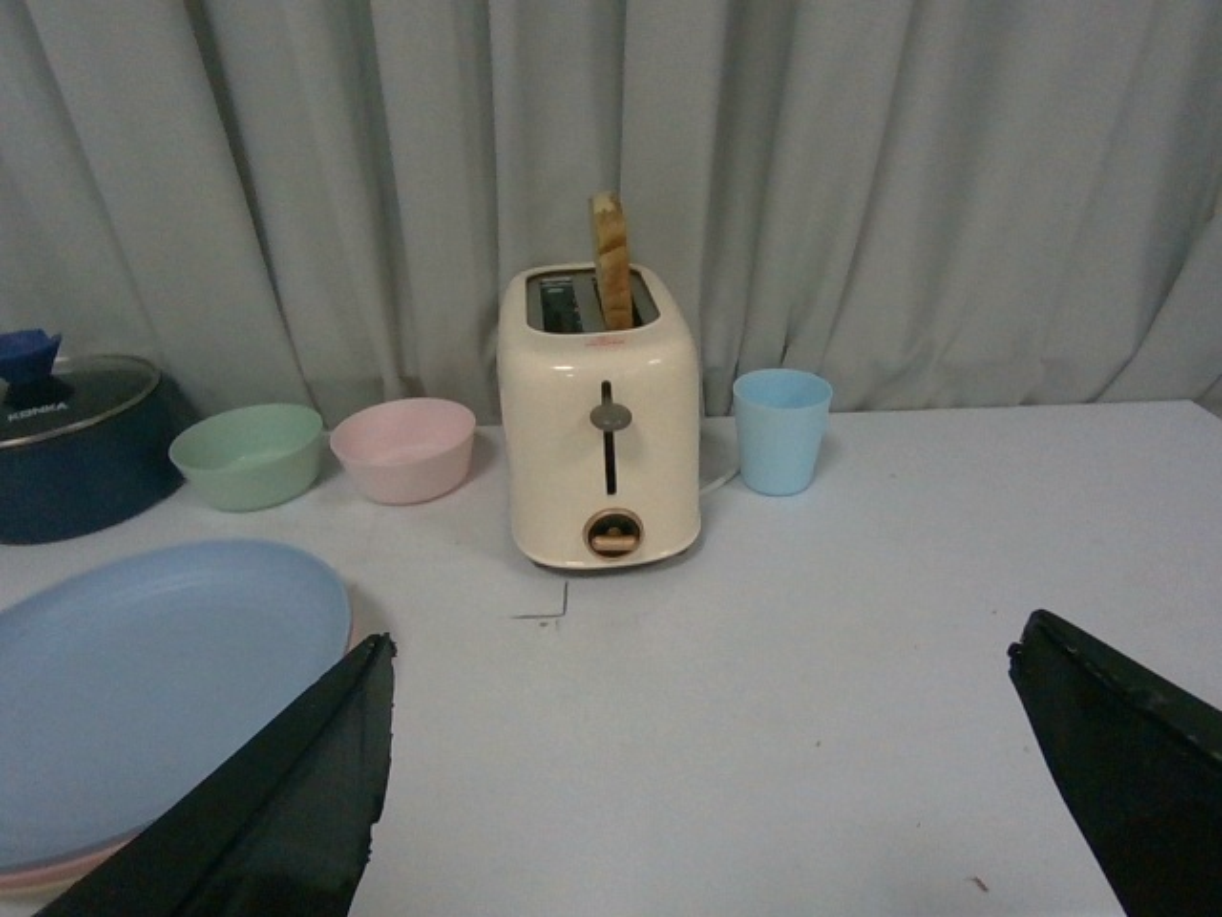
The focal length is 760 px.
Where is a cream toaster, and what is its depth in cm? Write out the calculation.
Location: (600, 402)
Endpoints: (503, 422), (699, 408)
Apparent size = √((699 − 503)² + (422 − 408)²) = 196 px
Actual size ≈ 12.7 cm
Depth = focal length × actual size / apparent size = 760 × 12.7 / 196 = 49.2 cm
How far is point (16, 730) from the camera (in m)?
0.421
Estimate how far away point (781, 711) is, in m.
0.422
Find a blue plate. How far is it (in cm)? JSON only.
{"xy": [142, 669], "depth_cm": 45.9}
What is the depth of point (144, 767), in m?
0.398
